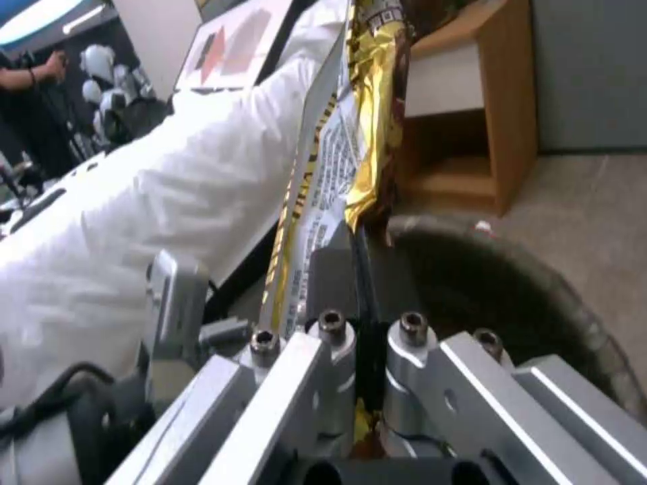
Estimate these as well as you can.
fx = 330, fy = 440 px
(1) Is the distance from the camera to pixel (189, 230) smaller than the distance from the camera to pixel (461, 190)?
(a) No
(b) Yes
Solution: b
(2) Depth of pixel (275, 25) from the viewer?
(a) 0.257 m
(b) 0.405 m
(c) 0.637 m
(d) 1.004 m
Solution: d
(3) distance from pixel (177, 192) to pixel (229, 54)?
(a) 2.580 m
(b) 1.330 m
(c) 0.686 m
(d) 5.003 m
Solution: c
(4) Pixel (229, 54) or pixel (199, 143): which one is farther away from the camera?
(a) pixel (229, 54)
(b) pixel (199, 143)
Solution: a
